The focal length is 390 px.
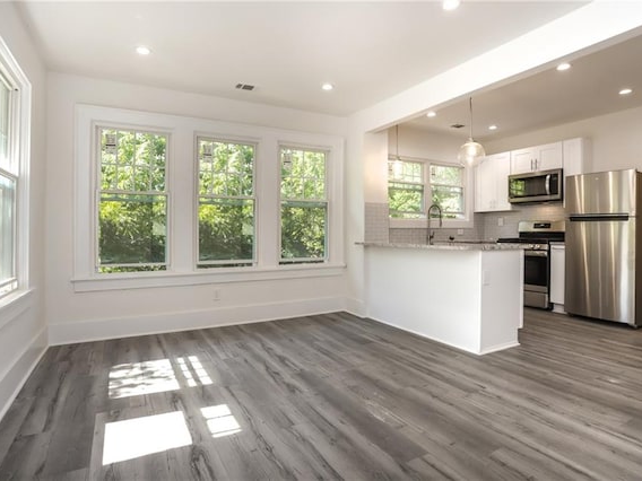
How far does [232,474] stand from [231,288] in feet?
9.91

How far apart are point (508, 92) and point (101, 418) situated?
16.4 feet

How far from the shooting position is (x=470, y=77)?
3.60 meters

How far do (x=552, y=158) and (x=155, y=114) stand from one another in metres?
5.45

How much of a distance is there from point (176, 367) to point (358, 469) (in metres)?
1.95

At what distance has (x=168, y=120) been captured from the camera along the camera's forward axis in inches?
170

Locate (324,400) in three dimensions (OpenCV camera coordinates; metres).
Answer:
(0.03, 1.07, 2.60)

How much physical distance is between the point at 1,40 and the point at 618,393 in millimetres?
4709

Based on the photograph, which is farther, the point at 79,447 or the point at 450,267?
the point at 450,267

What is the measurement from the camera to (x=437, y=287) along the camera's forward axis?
13.2 ft

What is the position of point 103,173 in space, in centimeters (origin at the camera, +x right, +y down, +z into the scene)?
(-229, -71, 408)

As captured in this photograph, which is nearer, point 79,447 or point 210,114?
point 79,447

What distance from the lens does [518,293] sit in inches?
152

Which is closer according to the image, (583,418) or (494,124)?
(583,418)

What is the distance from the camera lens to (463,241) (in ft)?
22.2

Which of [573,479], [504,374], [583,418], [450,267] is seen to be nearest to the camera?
[573,479]

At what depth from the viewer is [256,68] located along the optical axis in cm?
377

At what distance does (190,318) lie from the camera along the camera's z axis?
14.6ft

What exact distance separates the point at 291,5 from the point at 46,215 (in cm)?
304

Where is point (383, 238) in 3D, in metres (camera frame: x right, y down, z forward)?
(0.87, -0.02, 5.39)

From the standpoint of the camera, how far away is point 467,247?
3.51m

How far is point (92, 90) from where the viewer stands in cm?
398

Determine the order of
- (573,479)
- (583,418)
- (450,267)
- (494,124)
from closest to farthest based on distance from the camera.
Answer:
(573,479) < (583,418) < (450,267) < (494,124)
